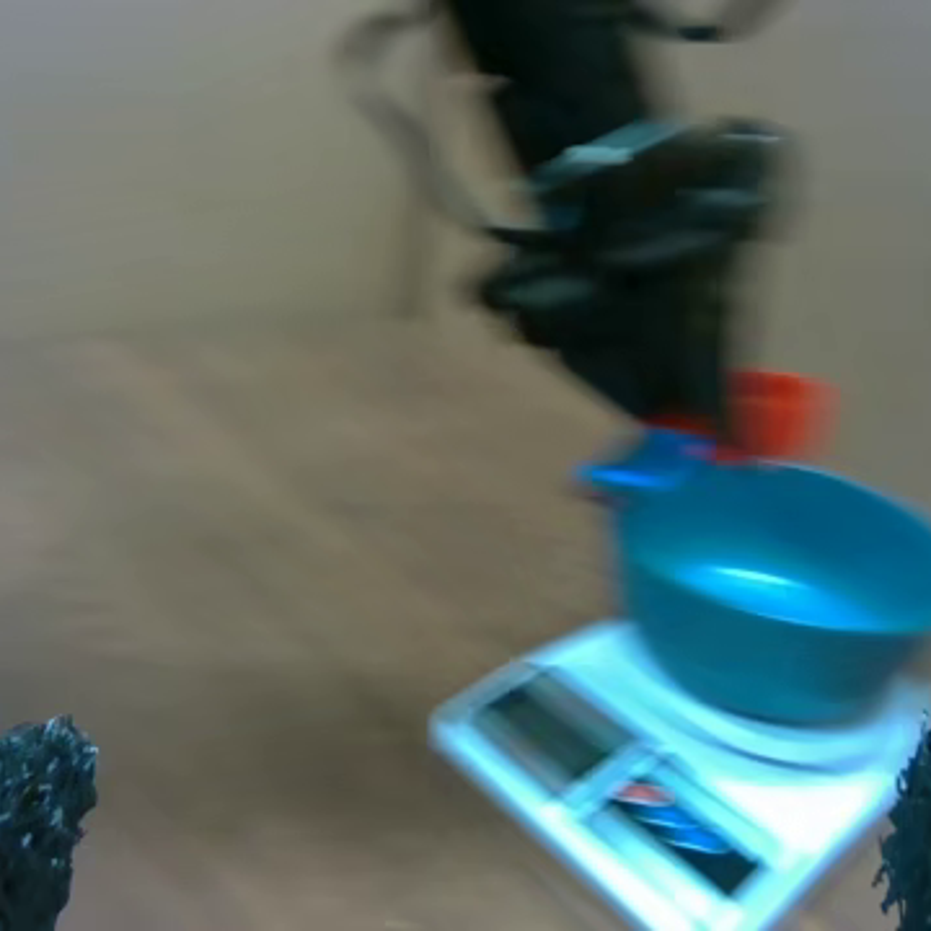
Measured from the fingertips in the gripper frame, the white scale located at x=702, y=805 lies 7.9 cm to the right, 19.5 cm down and 17.8 cm forward.
I need to move sideways to line up with the blue bowl located at x=795, y=580, and the move is 15.7 cm to the right.
The camera is separated from the blue bowl located at x=795, y=580 by 45.6 cm.
